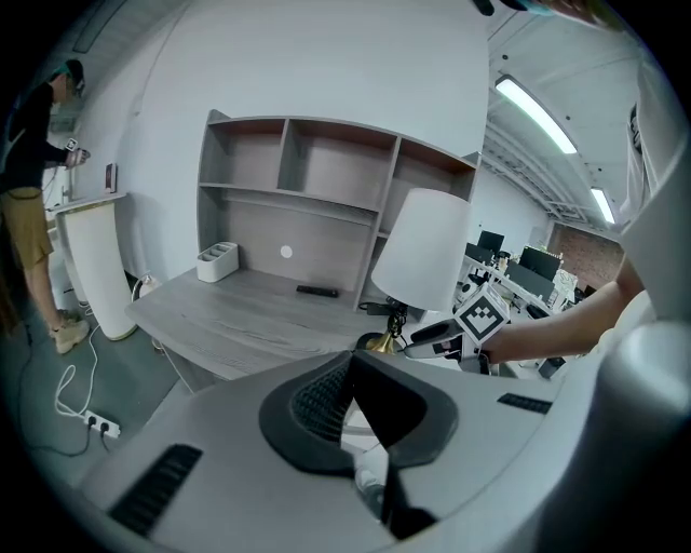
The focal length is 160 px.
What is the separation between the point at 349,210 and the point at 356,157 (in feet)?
0.613

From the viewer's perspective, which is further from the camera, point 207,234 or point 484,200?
point 484,200

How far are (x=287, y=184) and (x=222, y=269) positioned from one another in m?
0.398

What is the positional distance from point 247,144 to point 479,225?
4190mm

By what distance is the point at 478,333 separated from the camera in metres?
0.207

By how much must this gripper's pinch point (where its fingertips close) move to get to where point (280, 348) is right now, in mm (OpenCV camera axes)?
(-166, 123, 244)

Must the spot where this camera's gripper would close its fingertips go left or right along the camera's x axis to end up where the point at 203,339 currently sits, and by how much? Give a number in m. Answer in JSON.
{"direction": "left", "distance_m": 0.351}

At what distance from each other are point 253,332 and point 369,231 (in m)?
0.476

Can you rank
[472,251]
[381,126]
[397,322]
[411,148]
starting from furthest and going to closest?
[472,251] > [381,126] > [411,148] > [397,322]

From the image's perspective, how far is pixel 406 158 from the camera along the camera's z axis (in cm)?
46.9

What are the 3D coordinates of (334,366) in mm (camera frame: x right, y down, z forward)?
(-7, 52, 84)

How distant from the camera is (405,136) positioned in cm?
34.6

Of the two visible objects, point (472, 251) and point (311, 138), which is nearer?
point (311, 138)

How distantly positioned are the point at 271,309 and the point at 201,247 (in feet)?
1.274

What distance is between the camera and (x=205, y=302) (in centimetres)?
40.7

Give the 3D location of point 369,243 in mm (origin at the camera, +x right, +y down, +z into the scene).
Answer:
(73, -98, 504)

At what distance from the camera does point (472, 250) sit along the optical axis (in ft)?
8.766

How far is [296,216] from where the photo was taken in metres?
0.569

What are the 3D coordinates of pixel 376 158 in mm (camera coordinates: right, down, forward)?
(100, -396, 481)

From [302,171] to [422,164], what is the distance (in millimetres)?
420

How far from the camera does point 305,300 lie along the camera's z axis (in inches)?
21.71

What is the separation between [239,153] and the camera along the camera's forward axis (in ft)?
1.540

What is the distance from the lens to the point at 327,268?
643 mm

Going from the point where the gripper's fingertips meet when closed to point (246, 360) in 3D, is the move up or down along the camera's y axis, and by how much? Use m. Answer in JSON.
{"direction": "down", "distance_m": 0.134}

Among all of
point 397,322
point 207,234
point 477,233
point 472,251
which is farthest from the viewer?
point 477,233

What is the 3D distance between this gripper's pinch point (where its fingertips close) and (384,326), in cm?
43.7
